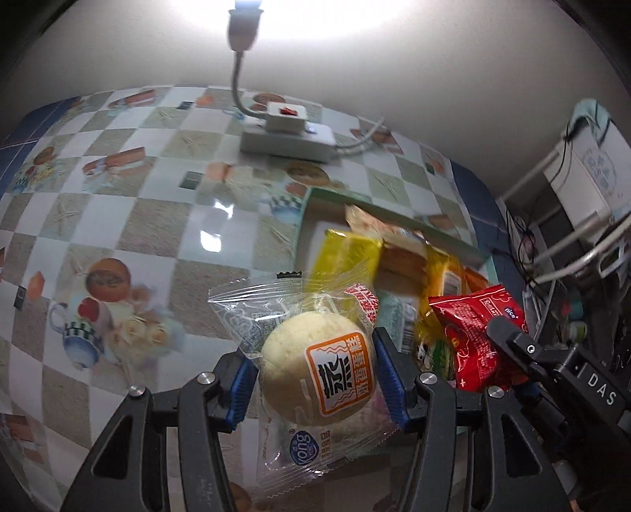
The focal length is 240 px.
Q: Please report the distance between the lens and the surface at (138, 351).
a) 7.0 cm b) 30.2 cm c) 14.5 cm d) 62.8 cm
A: c) 14.5 cm
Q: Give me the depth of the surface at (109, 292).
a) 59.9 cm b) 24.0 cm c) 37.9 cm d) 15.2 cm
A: d) 15.2 cm
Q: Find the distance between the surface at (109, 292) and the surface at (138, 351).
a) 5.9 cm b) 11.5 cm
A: a) 5.9 cm
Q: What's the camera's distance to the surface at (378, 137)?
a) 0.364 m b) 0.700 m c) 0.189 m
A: a) 0.364 m
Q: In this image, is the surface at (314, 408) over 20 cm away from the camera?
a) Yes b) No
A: b) No
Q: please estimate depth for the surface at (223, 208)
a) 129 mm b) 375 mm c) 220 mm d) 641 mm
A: c) 220 mm
